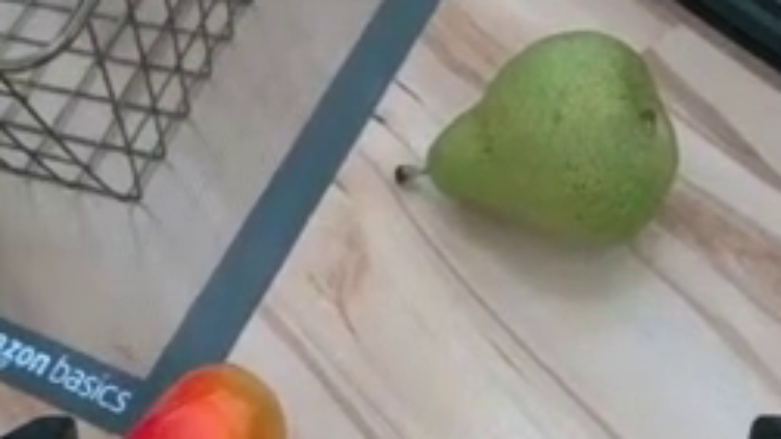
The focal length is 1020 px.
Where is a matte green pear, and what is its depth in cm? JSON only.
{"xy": [555, 157], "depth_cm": 36.8}
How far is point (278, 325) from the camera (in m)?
0.416
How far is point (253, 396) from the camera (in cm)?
35.2
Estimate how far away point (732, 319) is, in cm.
38.8
